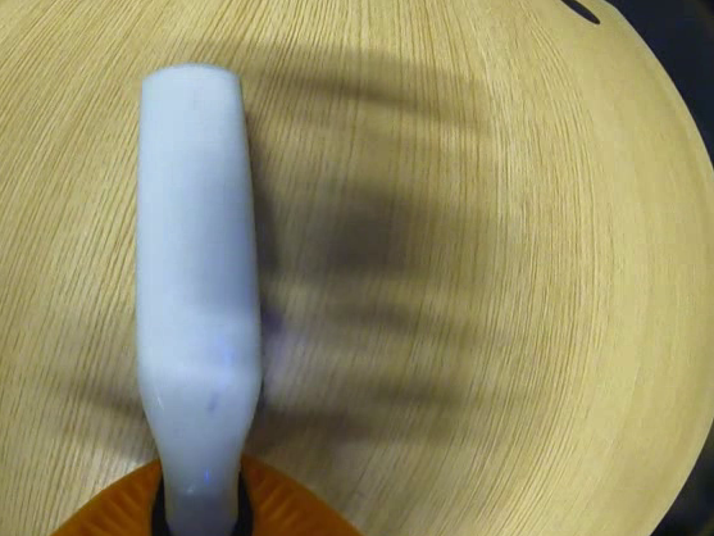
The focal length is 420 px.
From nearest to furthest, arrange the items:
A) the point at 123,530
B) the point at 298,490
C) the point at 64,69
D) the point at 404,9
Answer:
the point at 123,530, the point at 298,490, the point at 64,69, the point at 404,9

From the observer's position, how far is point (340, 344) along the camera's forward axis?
0.154m

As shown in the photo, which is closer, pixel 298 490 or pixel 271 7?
pixel 298 490

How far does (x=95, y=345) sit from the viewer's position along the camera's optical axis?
0.423ft

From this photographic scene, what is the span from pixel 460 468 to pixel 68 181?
0.221 metres

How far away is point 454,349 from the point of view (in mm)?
165

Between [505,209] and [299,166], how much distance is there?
99 millimetres

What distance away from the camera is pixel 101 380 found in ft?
0.417

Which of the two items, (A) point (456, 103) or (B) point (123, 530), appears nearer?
(B) point (123, 530)

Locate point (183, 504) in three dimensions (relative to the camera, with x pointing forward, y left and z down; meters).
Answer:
(0.090, 0.041, 0.076)

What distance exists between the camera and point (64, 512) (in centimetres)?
10.9

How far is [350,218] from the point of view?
0.165 m

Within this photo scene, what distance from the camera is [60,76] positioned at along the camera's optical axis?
5.82 inches

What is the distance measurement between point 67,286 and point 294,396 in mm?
103

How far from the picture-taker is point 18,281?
12.4 centimetres

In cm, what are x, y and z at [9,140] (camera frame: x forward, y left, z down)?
(13.4, 15.6, -7.5)

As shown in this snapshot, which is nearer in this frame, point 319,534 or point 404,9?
point 319,534

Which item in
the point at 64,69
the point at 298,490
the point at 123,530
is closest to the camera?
the point at 123,530

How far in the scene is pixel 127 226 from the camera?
0.142 meters

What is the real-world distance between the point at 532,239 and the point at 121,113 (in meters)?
0.201

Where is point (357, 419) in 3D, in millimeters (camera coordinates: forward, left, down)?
(150, -4, 65)

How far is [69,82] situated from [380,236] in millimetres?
171
